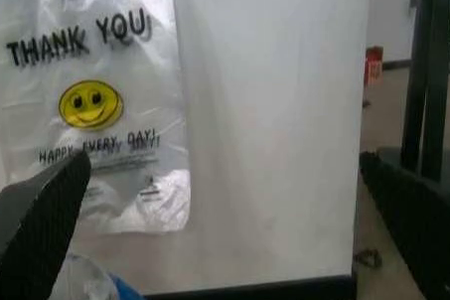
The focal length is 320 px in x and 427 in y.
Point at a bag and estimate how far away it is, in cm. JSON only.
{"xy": [78, 59], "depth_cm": 53.3}
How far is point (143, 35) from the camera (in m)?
0.515
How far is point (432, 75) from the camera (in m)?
0.861
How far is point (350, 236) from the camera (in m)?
0.665
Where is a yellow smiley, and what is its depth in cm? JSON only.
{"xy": [91, 105], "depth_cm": 54.7}
